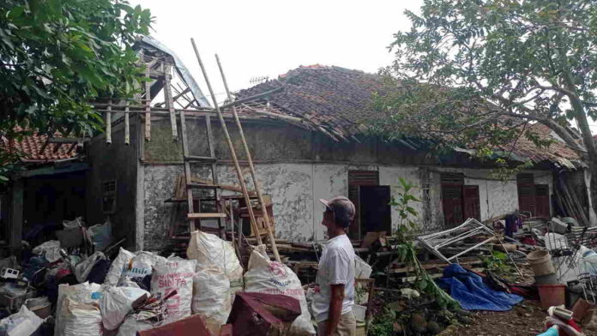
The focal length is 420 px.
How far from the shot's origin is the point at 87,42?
387 centimetres

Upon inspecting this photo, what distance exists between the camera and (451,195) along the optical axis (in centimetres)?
1065

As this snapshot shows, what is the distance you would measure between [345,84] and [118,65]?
8.18m

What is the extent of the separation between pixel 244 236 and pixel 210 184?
1.11m

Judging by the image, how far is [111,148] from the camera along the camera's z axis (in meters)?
8.61

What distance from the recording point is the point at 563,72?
637cm

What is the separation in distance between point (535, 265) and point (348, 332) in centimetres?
530

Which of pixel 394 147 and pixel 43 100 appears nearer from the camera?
pixel 43 100

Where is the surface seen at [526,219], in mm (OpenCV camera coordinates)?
(6602, 1480, 12039)

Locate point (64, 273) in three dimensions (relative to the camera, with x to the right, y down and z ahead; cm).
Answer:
(-348, 158, 618)

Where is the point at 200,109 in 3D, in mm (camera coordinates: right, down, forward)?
(-1764, -1055, 7457)

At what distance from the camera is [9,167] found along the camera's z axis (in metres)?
5.43

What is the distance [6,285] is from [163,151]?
305 cm

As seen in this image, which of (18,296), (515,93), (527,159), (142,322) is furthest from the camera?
(527,159)

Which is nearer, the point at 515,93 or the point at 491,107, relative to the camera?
the point at 515,93

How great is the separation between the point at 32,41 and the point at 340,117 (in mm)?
6076

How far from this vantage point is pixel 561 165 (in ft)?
38.7

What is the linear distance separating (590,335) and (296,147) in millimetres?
5547

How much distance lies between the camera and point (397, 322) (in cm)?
606

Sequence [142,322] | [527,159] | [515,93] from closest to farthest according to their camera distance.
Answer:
1. [142,322]
2. [515,93]
3. [527,159]

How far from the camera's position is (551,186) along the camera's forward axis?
522 inches

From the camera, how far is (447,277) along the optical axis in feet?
24.7
